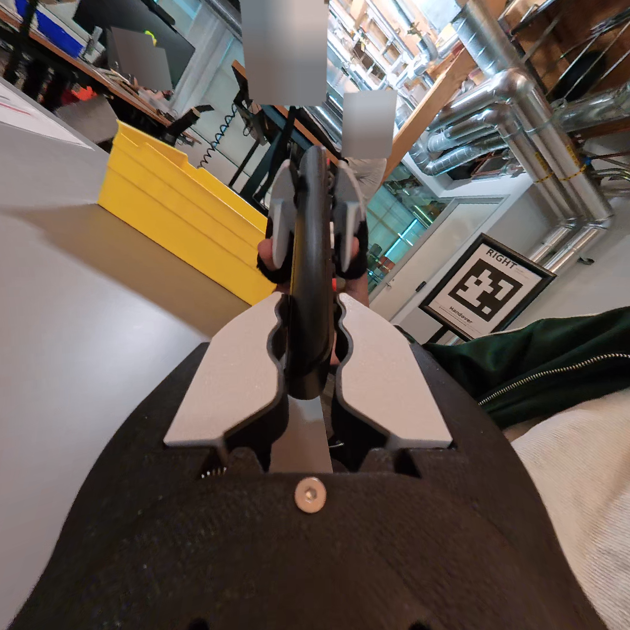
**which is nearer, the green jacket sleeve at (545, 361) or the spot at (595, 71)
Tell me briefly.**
The green jacket sleeve at (545, 361) is closer.

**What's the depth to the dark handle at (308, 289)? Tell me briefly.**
4.8 inches.

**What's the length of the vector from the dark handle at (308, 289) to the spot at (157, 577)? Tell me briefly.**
It's about 3.9 inches.

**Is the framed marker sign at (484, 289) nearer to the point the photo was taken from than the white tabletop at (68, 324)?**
No

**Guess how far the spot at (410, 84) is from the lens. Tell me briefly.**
Looks like 132.9 inches.

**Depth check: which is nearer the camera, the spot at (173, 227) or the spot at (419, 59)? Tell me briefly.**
The closer one is the spot at (173, 227).

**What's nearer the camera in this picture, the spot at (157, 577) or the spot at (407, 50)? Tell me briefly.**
The spot at (157, 577) is closest.

